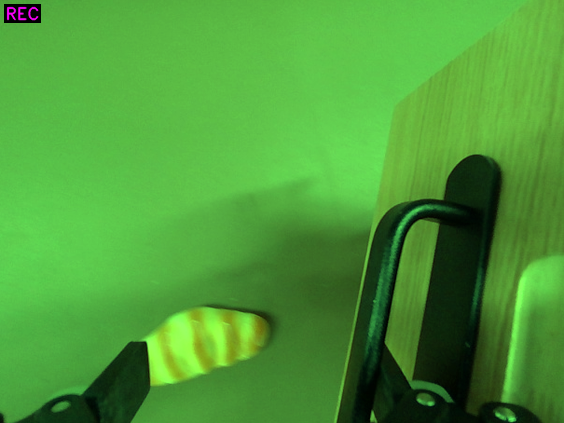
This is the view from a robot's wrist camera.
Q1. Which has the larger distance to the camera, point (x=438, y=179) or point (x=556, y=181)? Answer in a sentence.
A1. It's point (x=438, y=179).

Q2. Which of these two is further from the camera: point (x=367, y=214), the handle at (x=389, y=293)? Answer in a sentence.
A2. My answer is point (x=367, y=214).

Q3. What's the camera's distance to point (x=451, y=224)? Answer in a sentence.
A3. Its depth is about 146 millimetres.

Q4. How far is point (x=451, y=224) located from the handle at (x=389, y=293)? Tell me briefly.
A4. Somewhere around 48 millimetres.

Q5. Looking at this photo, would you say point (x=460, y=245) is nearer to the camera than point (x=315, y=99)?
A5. Yes

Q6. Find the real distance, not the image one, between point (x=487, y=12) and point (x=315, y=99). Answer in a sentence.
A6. I get 239 millimetres.

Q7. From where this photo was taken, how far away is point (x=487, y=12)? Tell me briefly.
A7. Estimated at 428 millimetres.

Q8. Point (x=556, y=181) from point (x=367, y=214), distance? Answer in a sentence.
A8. It's about 278 millimetres.

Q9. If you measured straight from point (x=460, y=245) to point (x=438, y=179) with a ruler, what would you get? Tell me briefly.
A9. 43 millimetres or so.

